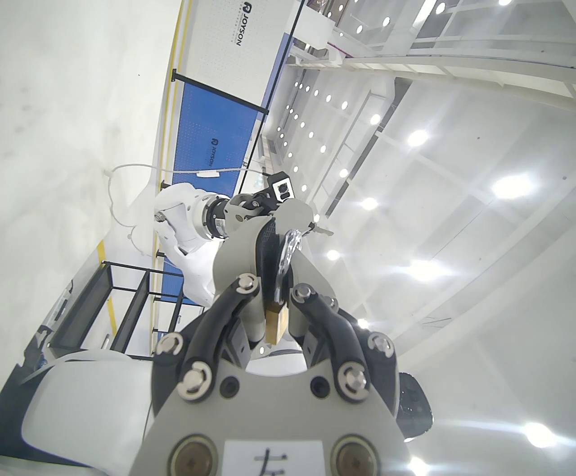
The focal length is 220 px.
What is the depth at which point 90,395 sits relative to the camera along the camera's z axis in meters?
0.354

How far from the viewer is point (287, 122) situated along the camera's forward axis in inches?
467.03

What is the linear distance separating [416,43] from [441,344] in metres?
8.697

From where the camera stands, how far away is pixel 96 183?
1.030 ft

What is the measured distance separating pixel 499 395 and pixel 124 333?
19.858 ft

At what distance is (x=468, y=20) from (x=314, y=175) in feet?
23.282

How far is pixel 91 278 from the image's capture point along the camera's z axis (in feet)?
5.877

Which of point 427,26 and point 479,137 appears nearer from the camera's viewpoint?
point 479,137

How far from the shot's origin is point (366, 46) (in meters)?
7.705

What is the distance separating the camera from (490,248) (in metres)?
4.503

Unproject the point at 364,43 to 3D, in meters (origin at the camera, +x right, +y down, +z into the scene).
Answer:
(3.263, -7.557, 7.895)

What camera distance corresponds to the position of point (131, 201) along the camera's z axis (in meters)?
0.502

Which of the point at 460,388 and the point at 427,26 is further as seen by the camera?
the point at 427,26

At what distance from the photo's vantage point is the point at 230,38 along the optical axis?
2.096 metres

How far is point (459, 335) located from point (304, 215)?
6039mm

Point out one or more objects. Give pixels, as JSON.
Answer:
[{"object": "key", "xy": [286, 262]}]

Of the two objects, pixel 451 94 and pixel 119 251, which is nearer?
pixel 119 251

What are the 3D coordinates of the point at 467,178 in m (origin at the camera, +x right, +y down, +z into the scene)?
(4.565, -1.449, 5.024)
